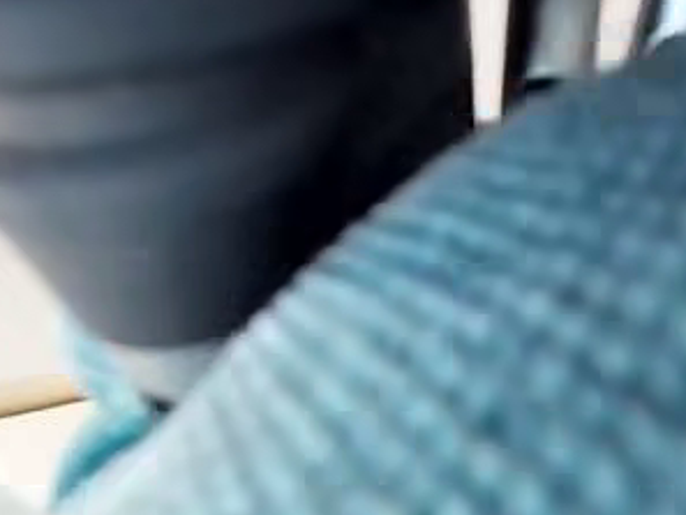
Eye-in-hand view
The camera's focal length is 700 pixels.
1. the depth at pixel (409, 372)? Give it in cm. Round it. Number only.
6
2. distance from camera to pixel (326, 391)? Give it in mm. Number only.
62
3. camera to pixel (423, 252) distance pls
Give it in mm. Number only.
65
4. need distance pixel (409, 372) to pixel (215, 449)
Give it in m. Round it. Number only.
0.02
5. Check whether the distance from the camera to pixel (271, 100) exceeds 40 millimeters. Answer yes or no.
yes
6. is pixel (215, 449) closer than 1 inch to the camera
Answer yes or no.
no
